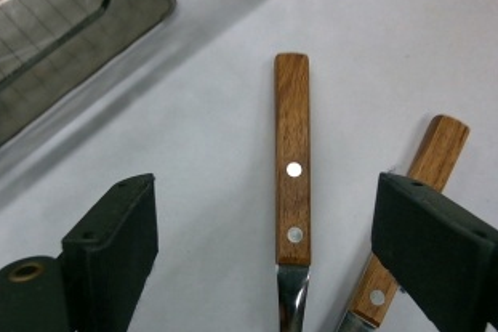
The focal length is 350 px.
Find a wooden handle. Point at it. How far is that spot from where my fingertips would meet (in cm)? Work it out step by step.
Where the fingertips would meet: pixel (266, 194), depth: about 11.4 cm
Wooden handle: pixel (292, 79), depth: about 16.0 cm
Ahead = object depth - fingertip depth = 16.0 - 11.4 = 4.6 cm
Right of the fingertips: about 1.6 cm
Down from the fingertips: about -5.0 cm
Straight-line distance = sqrt(ahead^2 + right^2 + down^2) = sqrt(4.6^2 + 1.6^2 + (-5.0)^2) = 7.0 cm
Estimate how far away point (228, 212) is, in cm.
15.5
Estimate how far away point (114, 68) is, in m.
0.174
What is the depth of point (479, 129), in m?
0.166
